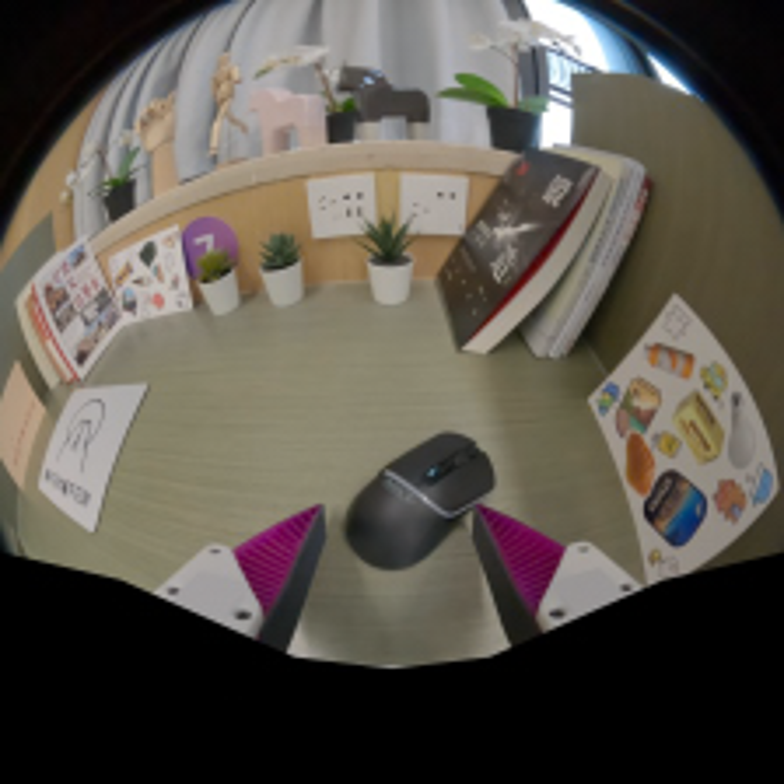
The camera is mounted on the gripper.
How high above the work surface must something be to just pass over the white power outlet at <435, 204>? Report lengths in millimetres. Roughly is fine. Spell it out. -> One hundred fifty millimetres
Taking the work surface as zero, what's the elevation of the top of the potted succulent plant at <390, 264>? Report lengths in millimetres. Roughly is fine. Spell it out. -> Ninety-two millimetres
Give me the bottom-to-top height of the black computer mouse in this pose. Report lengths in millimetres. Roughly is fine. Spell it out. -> Thirty-six millimetres
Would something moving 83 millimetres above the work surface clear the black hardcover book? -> Nope
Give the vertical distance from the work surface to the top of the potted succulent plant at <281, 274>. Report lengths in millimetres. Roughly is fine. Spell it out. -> Ninety millimetres
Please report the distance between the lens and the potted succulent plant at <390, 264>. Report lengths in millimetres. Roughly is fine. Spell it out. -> Three hundred sixty-three millimetres
